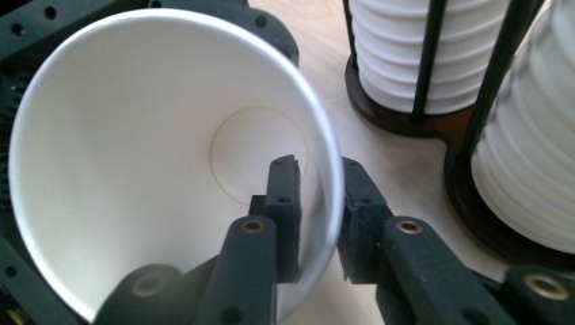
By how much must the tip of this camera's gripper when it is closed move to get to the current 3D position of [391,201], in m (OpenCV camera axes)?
(0.054, 0.017, 0.065)

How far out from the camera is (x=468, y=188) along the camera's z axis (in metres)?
0.16

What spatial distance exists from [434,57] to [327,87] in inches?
4.03

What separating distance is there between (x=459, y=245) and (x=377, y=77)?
10.5cm

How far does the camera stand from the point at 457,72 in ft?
0.50

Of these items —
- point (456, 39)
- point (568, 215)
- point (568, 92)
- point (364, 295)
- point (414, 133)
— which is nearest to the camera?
point (568, 92)

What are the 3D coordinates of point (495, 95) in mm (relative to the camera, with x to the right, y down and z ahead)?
(84, -27, 118)

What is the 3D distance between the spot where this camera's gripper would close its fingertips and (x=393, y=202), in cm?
8.6

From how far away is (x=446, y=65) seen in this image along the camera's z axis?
147mm

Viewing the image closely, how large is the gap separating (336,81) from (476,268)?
6.11 inches

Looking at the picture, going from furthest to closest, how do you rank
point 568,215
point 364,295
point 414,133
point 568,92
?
point 414,133 > point 364,295 > point 568,215 > point 568,92

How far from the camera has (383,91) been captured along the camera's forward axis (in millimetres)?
184

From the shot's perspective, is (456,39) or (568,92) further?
(456,39)

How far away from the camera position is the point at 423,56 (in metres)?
0.14

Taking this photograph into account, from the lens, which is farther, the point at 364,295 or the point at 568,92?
the point at 364,295

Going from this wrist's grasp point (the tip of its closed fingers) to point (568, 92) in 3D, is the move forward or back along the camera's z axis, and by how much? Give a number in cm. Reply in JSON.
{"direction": "back", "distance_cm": 2.7}

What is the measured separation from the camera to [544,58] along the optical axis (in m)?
0.09

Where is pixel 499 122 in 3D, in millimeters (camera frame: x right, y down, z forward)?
(87, -16, 120)

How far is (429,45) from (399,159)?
76mm

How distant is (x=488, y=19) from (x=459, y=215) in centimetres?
9.8

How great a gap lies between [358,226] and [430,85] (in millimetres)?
121

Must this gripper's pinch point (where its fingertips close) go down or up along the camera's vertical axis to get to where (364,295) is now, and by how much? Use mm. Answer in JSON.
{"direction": "down", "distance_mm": 65}

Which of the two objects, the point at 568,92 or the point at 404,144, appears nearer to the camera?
the point at 568,92

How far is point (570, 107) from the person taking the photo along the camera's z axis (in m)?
0.09

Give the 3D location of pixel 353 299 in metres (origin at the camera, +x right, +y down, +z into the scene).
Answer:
(0.036, 0.074, 0.158)

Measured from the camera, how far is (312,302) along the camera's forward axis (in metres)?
0.16

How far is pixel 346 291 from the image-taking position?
160 mm
